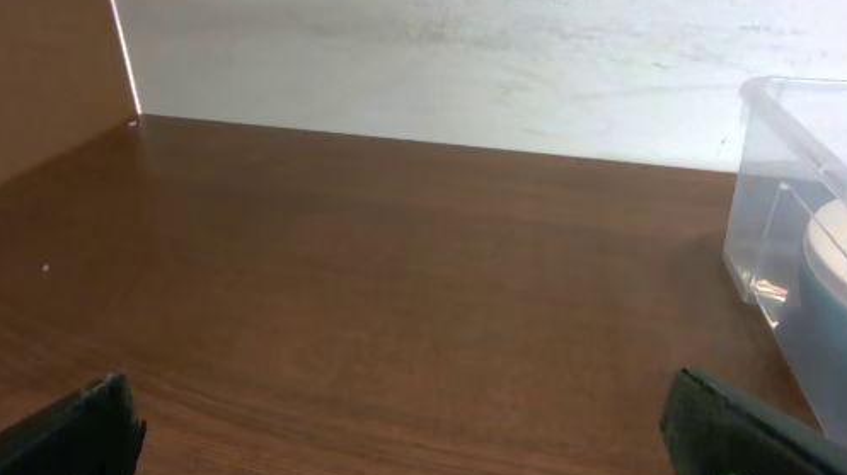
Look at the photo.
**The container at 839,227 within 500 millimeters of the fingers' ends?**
Yes.

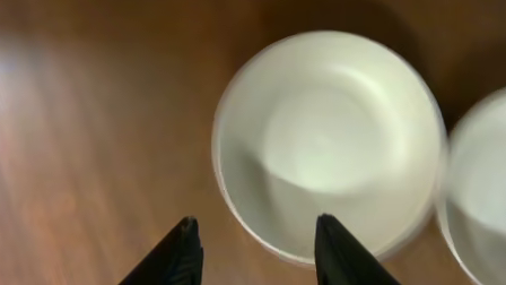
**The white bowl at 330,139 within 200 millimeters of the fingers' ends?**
No.

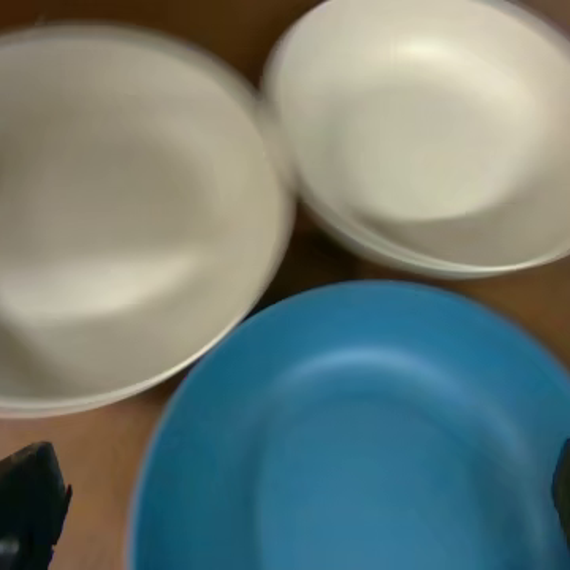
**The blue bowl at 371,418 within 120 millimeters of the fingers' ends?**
No.

